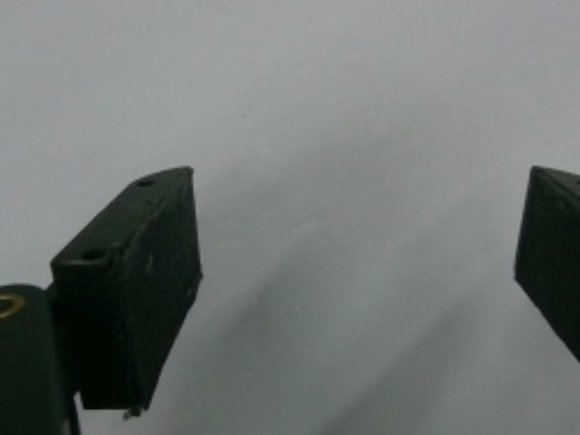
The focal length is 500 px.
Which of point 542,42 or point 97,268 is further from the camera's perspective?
point 542,42

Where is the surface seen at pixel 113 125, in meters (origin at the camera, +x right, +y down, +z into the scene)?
(-0.052, -0.027, 0.151)

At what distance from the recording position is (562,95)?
0.476 feet

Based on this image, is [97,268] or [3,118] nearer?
[97,268]

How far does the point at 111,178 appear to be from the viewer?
0.14 m

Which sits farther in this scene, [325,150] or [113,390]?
[325,150]

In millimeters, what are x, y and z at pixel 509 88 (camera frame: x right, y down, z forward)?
(67, -39, 147)

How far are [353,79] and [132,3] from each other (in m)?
0.08

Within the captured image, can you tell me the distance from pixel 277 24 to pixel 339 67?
0.082 feet

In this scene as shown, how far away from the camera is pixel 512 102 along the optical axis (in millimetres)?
146

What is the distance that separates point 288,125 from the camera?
14.8 cm

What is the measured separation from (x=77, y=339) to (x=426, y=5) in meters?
0.14

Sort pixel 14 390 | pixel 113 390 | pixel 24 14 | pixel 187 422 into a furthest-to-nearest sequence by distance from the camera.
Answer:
pixel 24 14, pixel 187 422, pixel 113 390, pixel 14 390

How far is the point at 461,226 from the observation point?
13.8cm

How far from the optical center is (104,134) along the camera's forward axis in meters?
0.15

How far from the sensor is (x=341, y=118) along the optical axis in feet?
0.49

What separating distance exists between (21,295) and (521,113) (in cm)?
13.6

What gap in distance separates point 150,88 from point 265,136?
0.04 metres

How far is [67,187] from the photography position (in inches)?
5.71

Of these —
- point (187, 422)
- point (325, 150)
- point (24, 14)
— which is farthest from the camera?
point (24, 14)

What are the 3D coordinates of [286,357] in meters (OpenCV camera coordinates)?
(-0.001, 0.036, 0.130)

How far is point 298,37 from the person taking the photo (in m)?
0.16

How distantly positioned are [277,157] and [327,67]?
3.3 cm
